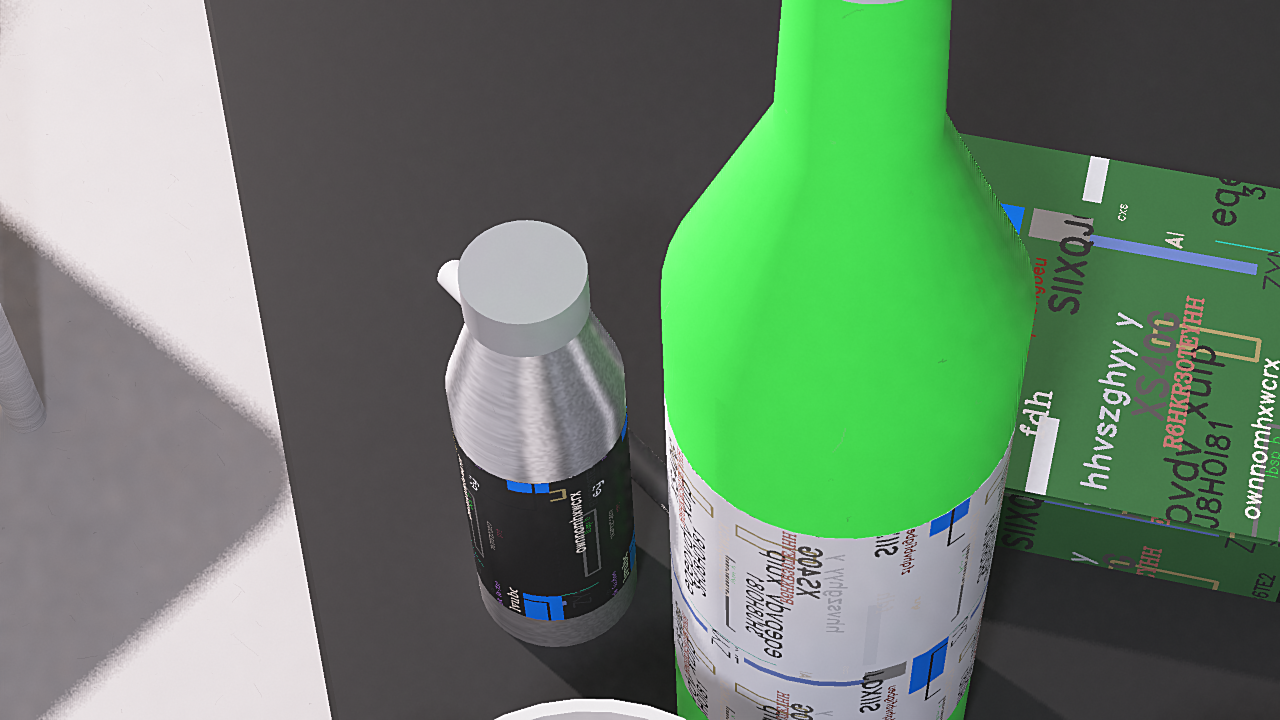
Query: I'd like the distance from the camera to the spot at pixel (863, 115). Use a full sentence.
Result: The distance from the camera to the spot at pixel (863, 115) is 419 mm.
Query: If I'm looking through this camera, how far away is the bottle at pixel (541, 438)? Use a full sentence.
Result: The distance between the lens and the bottle at pixel (541, 438) is 568 mm.
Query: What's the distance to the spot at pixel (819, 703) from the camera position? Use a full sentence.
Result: From where the picture was taken, the spot at pixel (819, 703) is about 553 mm away.
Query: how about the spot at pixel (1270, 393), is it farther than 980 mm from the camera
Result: no
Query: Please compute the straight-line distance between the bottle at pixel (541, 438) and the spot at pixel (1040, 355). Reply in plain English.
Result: Straight-line distance, the bottle at pixel (541, 438) to the spot at pixel (1040, 355): 168 mm.
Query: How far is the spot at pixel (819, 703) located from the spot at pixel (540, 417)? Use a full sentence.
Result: The spot at pixel (819, 703) and the spot at pixel (540, 417) are 93 mm apart.
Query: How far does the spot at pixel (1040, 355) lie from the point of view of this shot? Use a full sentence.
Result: The estimated depth of the spot at pixel (1040, 355) from the camera is 665 mm.
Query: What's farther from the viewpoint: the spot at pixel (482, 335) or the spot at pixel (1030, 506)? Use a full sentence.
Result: In this photo, of the spot at pixel (482, 335) and the spot at pixel (1030, 506), the more distant one is the spot at pixel (1030, 506).
